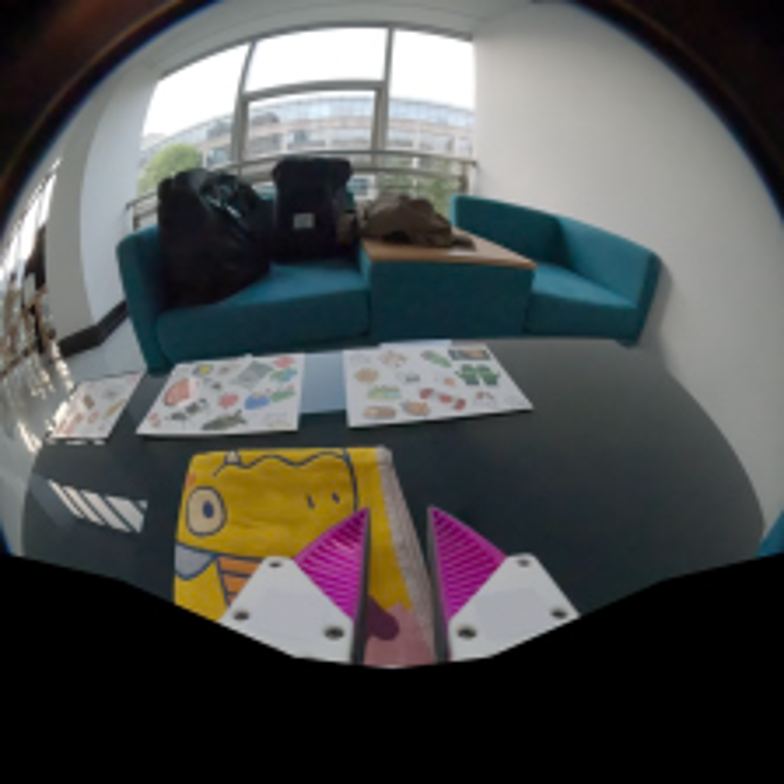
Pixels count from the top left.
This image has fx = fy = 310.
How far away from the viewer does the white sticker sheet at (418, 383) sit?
Approx. 0.364 m
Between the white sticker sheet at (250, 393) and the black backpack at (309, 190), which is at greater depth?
The black backpack
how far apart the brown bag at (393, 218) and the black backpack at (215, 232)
Approx. 0.464 m
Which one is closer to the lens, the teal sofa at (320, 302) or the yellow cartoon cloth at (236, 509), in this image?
The yellow cartoon cloth
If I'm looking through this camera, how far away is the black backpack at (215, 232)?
Approx. 0.589 m
